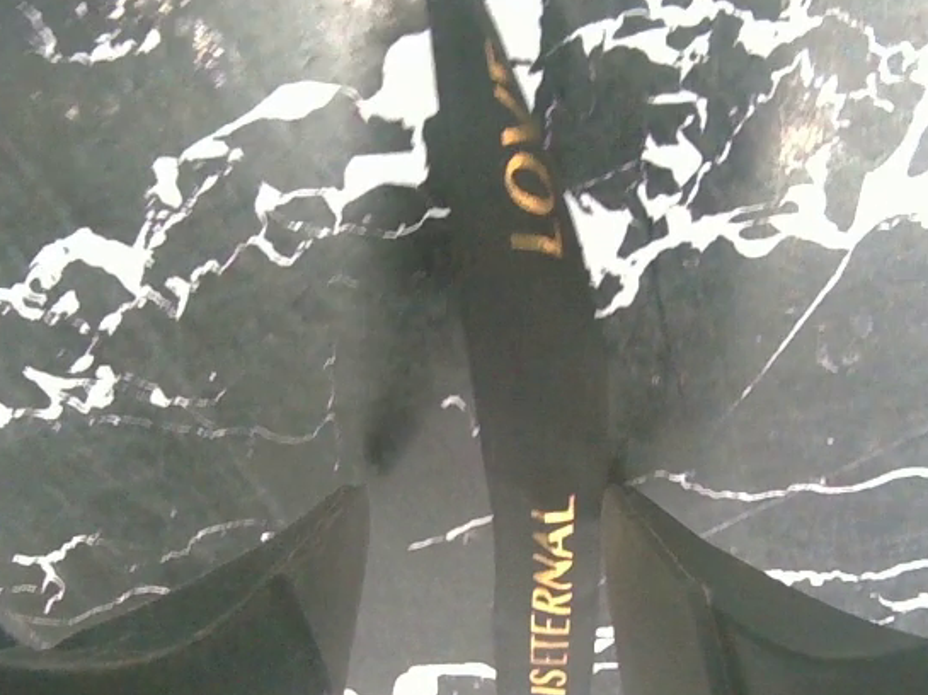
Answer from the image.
Could you estimate how far the black gold-lettered ribbon located at (x=525, y=293) is from the camera?

12.6cm

Is the black gold-lettered ribbon located at (x=525, y=293) left or right of the gripper, and by how much?

0.7cm to the right

